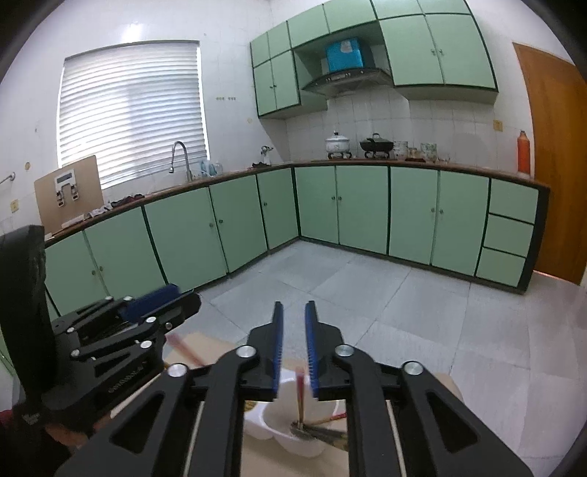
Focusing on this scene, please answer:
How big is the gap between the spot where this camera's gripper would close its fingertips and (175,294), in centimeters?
11.2

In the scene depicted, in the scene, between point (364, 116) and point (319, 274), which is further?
point (364, 116)

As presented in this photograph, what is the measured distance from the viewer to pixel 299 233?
2.340m

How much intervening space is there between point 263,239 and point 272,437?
178.0 centimetres

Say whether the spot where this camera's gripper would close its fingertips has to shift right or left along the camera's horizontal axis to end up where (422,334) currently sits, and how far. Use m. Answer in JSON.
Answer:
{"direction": "right", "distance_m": 0.667}

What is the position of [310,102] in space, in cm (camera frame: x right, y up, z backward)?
(16.7, 146.4, -189.2)

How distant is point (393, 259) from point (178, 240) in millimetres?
1633

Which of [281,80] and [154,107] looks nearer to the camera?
[154,107]

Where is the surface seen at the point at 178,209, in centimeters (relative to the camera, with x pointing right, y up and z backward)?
(-77.2, 26.9, -135.4)

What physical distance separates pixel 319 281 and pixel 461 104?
193.8 cm

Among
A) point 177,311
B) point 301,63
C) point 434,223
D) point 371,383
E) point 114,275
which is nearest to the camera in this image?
point 371,383

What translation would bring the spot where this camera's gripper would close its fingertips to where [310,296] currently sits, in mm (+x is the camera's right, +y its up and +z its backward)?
(111, -266, -1320)

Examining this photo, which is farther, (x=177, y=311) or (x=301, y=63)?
(x=301, y=63)

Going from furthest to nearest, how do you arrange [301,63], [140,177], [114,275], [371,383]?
[301,63] → [140,177] → [114,275] → [371,383]

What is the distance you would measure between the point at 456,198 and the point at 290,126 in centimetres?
215.2

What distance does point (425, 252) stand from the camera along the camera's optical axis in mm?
1472

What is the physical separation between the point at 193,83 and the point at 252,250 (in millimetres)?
1775

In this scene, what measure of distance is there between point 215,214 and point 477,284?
1.985m

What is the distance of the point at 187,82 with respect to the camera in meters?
1.545

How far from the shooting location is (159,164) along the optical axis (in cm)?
162.4

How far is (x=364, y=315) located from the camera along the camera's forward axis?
120.5cm

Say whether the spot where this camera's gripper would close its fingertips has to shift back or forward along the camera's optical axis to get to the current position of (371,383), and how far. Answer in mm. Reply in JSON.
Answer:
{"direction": "back", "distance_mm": 67}

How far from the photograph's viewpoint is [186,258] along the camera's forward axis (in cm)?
147.5

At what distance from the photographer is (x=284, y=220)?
7.018 feet

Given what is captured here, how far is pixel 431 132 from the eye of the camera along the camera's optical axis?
149.8cm

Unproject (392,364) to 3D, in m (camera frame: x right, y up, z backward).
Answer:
(0.448, -0.519, -0.856)

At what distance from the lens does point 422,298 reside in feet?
4.072
